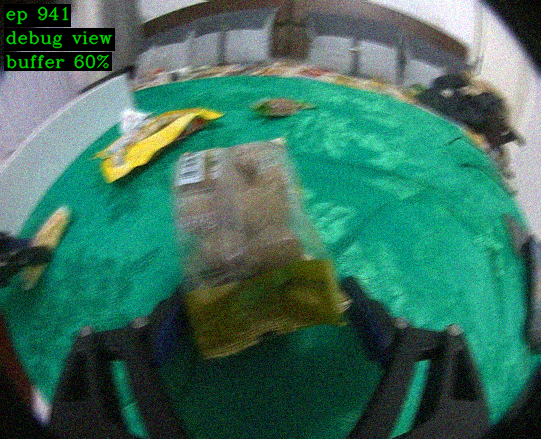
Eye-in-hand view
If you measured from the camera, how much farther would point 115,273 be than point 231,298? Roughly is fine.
0.05 m
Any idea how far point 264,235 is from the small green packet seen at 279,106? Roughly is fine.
0.23 m
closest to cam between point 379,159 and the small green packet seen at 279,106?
point 379,159
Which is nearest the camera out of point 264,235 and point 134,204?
point 264,235
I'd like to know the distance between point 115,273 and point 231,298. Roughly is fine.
0.11 m
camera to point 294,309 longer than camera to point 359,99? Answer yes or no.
no
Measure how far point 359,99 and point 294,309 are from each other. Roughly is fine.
0.43 m
